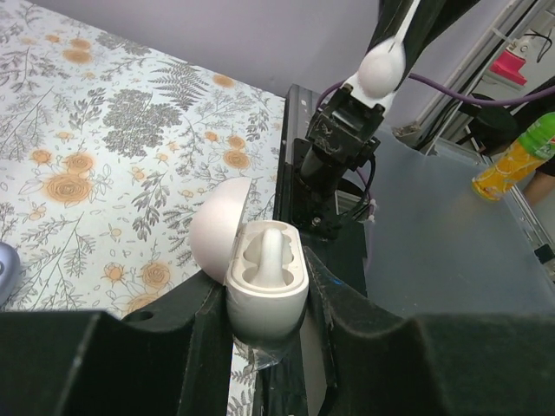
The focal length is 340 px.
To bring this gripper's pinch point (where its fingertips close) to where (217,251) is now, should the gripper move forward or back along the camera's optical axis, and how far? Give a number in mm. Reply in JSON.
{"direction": "back", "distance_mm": 52}

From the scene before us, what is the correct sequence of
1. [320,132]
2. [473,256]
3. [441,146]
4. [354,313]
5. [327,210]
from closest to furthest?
1. [354,313]
2. [320,132]
3. [327,210]
4. [473,256]
5. [441,146]

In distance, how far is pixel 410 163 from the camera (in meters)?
0.682

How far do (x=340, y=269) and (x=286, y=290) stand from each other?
0.354 metres

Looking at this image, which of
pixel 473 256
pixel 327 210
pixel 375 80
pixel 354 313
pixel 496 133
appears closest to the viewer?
pixel 354 313

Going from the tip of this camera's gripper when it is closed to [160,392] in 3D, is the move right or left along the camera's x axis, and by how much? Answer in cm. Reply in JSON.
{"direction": "left", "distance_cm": 1.6}

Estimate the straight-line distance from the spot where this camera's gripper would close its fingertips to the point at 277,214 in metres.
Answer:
0.307

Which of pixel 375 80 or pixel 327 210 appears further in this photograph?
pixel 327 210

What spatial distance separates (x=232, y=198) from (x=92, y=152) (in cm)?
37.2

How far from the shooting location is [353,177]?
0.579 meters

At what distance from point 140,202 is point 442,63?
0.610 meters

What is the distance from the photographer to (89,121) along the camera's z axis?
1.460 ft

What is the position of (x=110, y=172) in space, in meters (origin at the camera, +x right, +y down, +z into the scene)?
(-0.191, -0.047, 0.404)

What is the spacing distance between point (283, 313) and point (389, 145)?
0.681 m

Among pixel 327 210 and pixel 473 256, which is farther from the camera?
pixel 473 256

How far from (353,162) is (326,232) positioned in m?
0.098

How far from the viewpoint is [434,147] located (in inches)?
29.53

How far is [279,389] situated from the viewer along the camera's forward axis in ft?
1.024

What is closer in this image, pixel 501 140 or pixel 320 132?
pixel 320 132

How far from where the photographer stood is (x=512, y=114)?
67.18 inches

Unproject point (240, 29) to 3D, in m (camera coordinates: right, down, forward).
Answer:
(-0.056, -0.340, 0.630)

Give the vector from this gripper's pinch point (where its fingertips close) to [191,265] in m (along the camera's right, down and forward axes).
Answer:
(-0.083, 0.040, 0.211)

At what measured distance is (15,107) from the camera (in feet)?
1.365

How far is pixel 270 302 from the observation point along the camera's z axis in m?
0.088

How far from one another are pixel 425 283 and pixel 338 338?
464mm

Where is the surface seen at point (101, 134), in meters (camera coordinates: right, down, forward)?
(-0.219, -0.099, 0.437)

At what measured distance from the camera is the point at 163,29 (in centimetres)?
63.3
